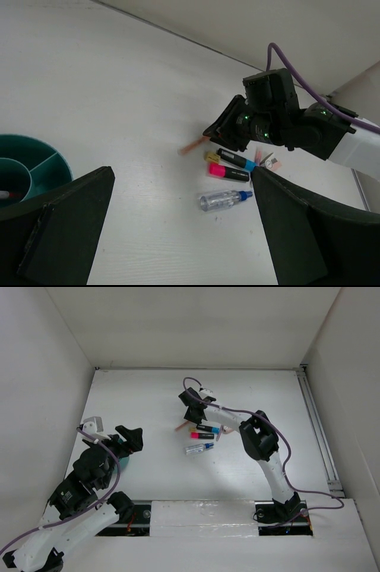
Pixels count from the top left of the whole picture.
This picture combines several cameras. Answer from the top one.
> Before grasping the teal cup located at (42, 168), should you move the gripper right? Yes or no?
no
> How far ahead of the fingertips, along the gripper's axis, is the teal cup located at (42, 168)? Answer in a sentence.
The forward offset of the teal cup located at (42, 168) from the gripper's fingertips along the tool axis is 0.089 metres.
